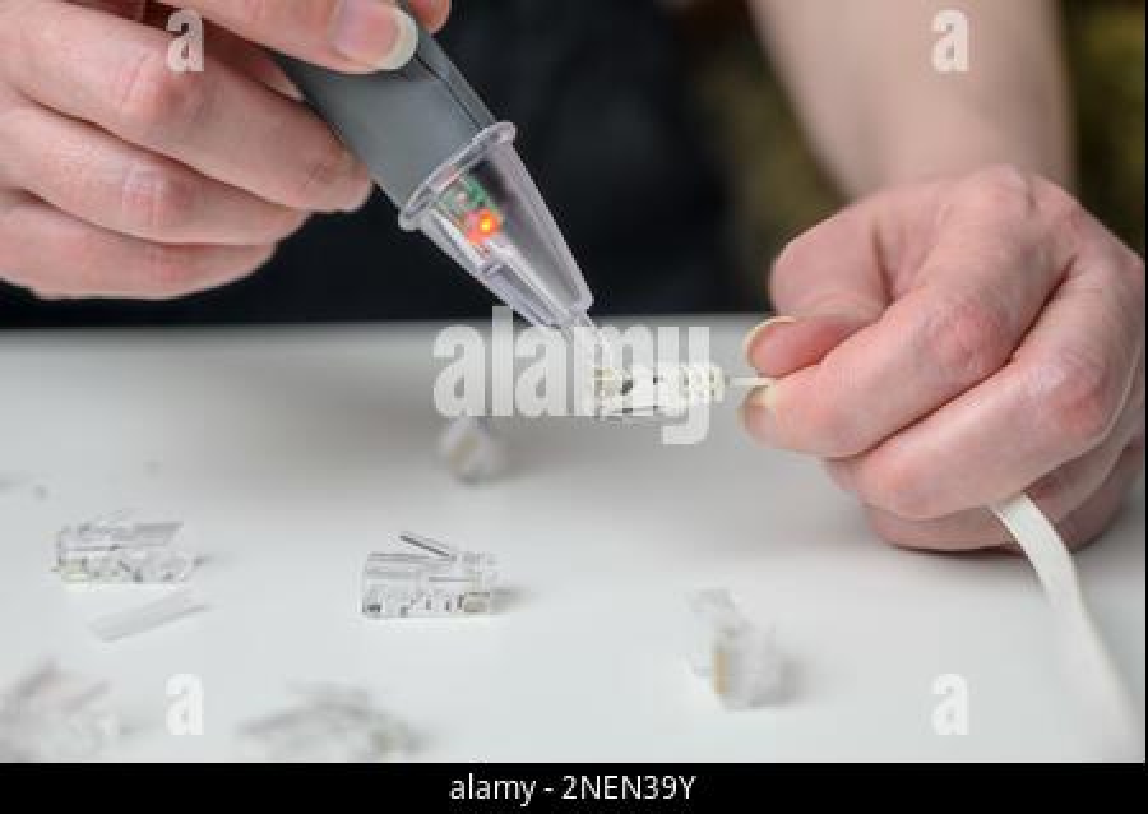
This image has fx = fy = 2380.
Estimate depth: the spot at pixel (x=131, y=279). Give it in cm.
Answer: about 38.7cm
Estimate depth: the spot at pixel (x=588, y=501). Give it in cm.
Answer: about 39.1cm
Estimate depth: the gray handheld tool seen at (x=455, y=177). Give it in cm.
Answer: about 35.3cm
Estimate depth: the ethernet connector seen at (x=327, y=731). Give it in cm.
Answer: about 32.1cm
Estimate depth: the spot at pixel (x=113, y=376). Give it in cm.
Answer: about 44.8cm
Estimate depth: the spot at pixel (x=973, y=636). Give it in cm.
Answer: about 34.6cm
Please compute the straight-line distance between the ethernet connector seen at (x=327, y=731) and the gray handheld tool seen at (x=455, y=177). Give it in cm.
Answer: about 8.6cm
